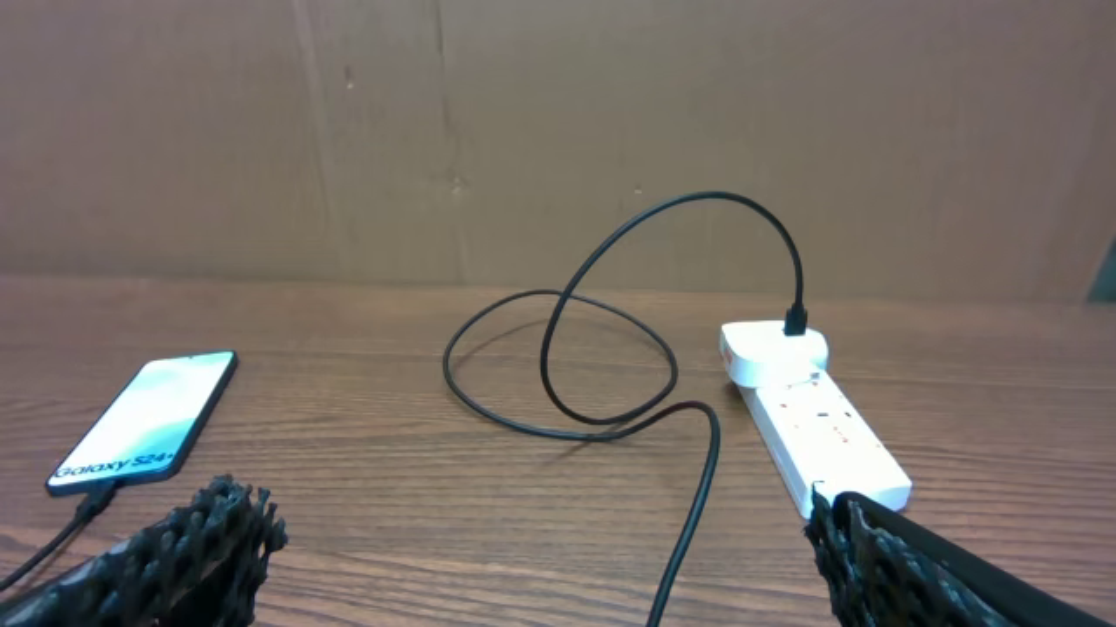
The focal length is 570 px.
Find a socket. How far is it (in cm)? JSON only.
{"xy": [818, 427], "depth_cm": 36.1}
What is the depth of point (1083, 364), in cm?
46.6
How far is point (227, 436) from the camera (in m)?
0.406
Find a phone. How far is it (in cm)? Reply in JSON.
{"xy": [140, 418], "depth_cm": 41.1}
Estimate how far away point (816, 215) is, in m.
0.570
